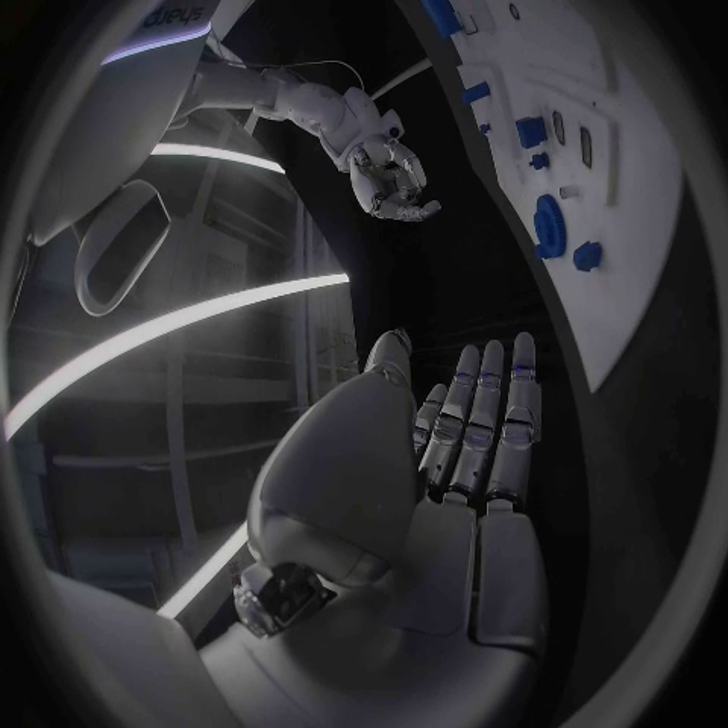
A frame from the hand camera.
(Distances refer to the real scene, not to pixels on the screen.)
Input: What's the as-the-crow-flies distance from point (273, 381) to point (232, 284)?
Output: around 1.13m
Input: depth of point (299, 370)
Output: around 2.34m
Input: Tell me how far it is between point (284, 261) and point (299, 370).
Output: around 1.47m
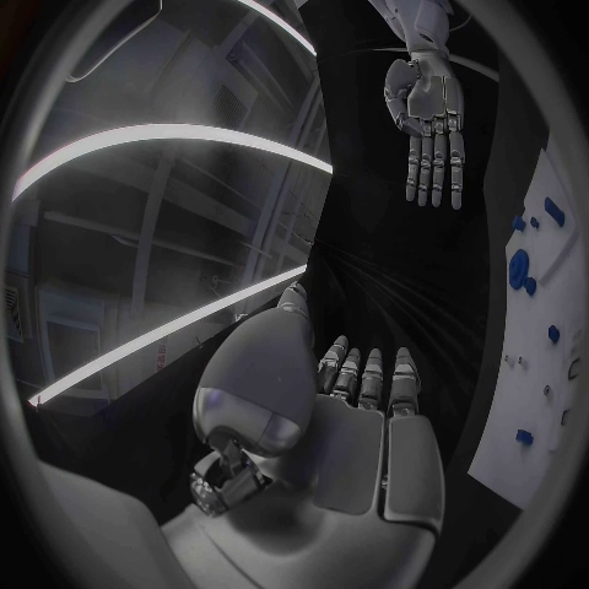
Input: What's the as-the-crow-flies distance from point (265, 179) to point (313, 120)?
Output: around 1.43m
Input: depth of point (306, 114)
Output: around 2.29m
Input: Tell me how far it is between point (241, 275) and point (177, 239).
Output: around 0.97m
